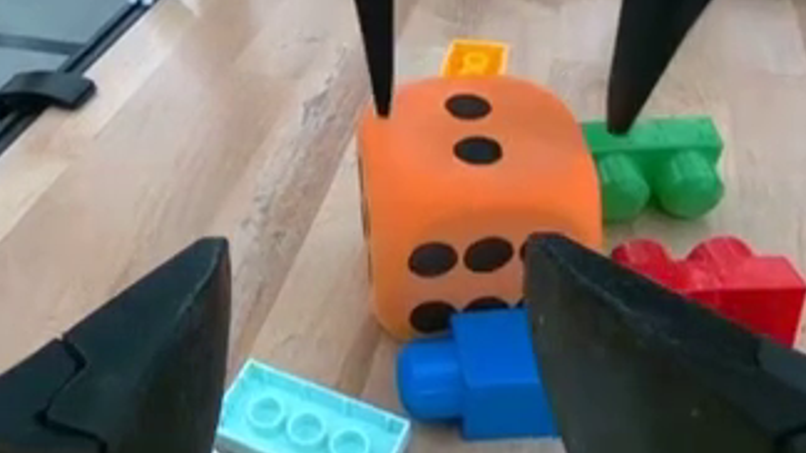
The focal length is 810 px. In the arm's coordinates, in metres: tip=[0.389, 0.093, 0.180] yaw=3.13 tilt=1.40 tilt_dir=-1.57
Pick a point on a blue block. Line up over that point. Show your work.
Blue block: at (297, 426)
Going straight down, the gripper lands: below the picture
Gap right in the picture: about -0.023 m
Gap up in the picture: about 0.103 m
Picture right, in the arm's axes = (cos(yaw), sin(yaw)) = (cos(3.13), sin(3.13)) = (-1.000, 0.012)
Picture up, in the arm's axes = (-sin(yaw), cos(yaw)) = (-0.012, -1.000)
Move = gap right * picture right + gap up * picture up = -0.023 * (-1.000, 0.012) + 0.103 * (-0.012, -1.000) = (0.022, -0.103) m
Target = tip + move = (0.389, 0.093) + (0.022, -0.103) = (0.411, -0.010) m
Distance to move = sqrt(0.022^2 + (-0.103)^2) = 0.105 m
Lined up to begin with (within 0.02 m)? 0.105 >= 0.02, so no
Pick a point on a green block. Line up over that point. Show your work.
Green block: at (655, 160)
Going straight down, the gripper lands: below the picture
Gap right in the picture: about 0.137 m
Gap up in the picture: about 0.212 m
Picture right, in the arm's axes = (cos(yaw), sin(yaw)) = (cos(3.13), sin(3.13)) = (-1.000, 0.012)
Picture up, in the arm's axes = (-sin(yaw), cos(yaw)) = (-0.012, -1.000)
Move = gap right * picture right + gap up * picture up = 0.137 * (-1.000, 0.012) + 0.212 * (-0.012, -1.000) = (-0.140, -0.210) m
Target = tip + move = (0.389, 0.093) + (-0.140, -0.210) = (0.249, -0.117) m
Distance to move = sqrt((-0.140)^2 + (-0.210)^2) = 0.252 m
Lined up to begin with (within 0.02 m)? 0.252 >= 0.02, so no
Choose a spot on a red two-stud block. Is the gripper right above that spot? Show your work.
Red two-stud block: at (750, 284)
Going straight down, the gripper lands: below the picture
Gap right in the picture: about 0.140 m
Gap up in the picture: about 0.132 m
Picture right, in the arm's axes = (cos(yaw), sin(yaw)) = (cos(3.13), sin(3.13)) = (-1.000, 0.012)
Picture up, in the arm's axes = (-sin(yaw), cos(yaw)) = (-0.012, -1.000)
Move = gap right * picture right + gap up * picture up = 0.140 * (-1.000, 0.012) + 0.132 * (-0.012, -1.000) = (-0.142, -0.130) m
Target = tip + move = (0.389, 0.093) + (-0.142, -0.130) = (0.247, -0.037) m
Distance to move = sqrt((-0.142)^2 + (-0.130)^2) = 0.193 m
Lined up (within 0.02 m)? 0.193 >= 0.02, so no
